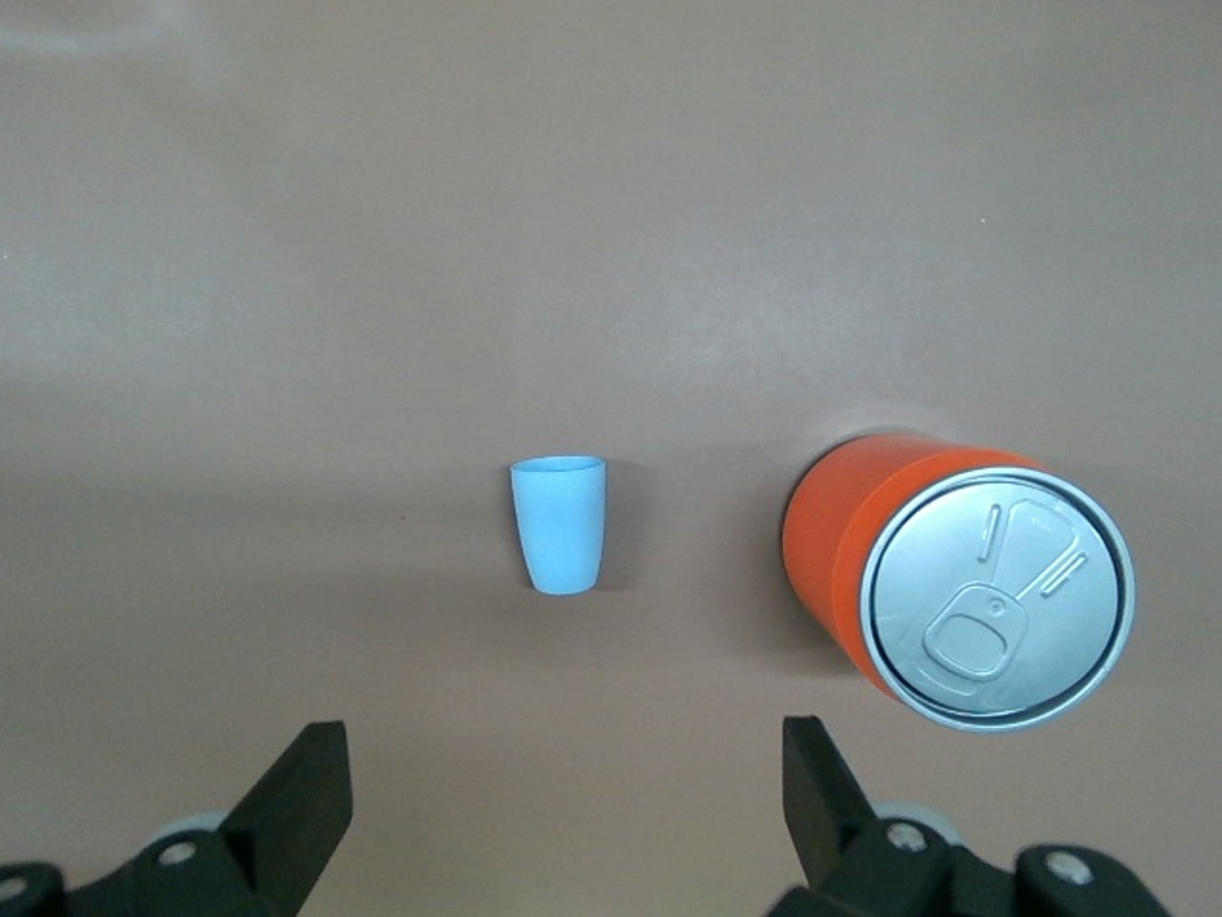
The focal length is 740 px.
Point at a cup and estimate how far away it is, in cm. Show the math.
Position in the image: (560, 526)
Endpoints: (514, 525), (606, 525)
Size in pixels = 606 − 514 = 92 px
Actual size ≈ 7.7 cm
Depth = focal length × actual size ÷ size in pixels = 740 × 7.7 ÷ 92 = 61.9 cm
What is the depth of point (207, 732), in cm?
69.6
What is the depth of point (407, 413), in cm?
65.6
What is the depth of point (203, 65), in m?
0.631
